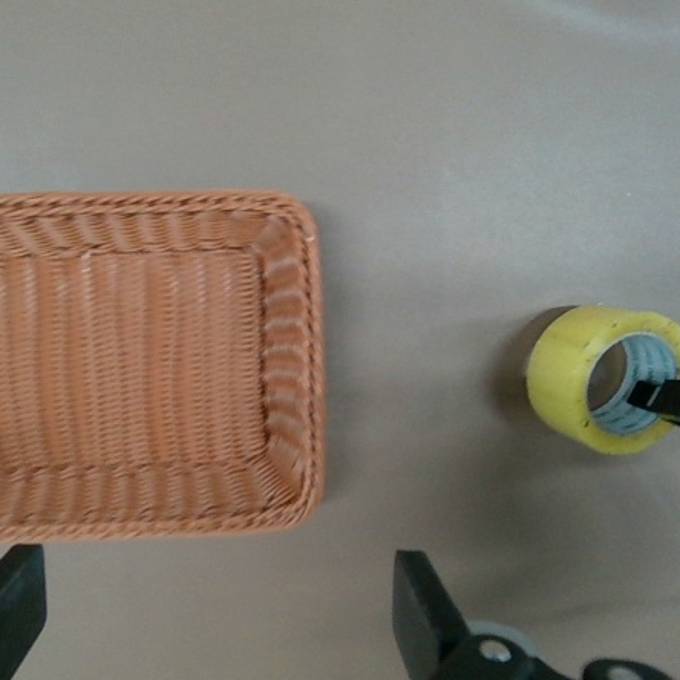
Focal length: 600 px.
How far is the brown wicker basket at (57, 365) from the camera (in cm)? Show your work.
Real size ≈ 24.7 cm
Opposite edges: (62, 193), (76, 537)
Size in pixels = √((76 - 62)² + (537 - 193)²) = 344 px
Depth = focal length · real size / size in pixels = 600 · 24.7 / 344 = 43.1 cm
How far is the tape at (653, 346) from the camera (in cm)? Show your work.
Real size ≈ 10.4 cm
Opposite edges: (578, 442), (636, 312)
Size in pixels = √((636 - 578)² + (442 - 312)²) = 142 px
Depth = focal length · real size / size in pixels = 600 · 10.4 / 142 = 43.9 cm
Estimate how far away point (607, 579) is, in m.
0.530
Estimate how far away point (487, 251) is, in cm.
48.3
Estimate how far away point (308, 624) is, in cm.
51.7
